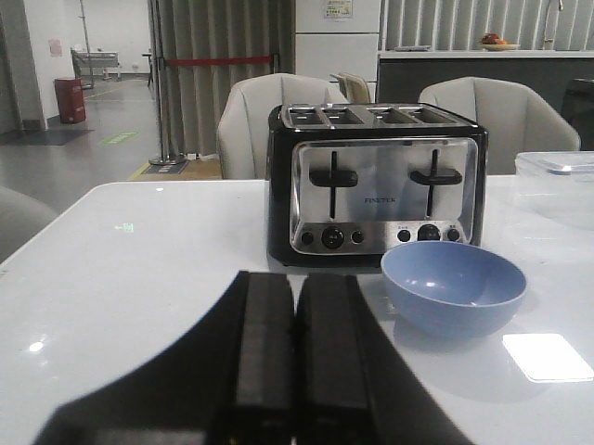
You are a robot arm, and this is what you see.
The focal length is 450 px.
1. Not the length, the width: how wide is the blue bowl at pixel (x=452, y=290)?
12.4 cm
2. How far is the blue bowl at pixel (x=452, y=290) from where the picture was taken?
49.3 cm
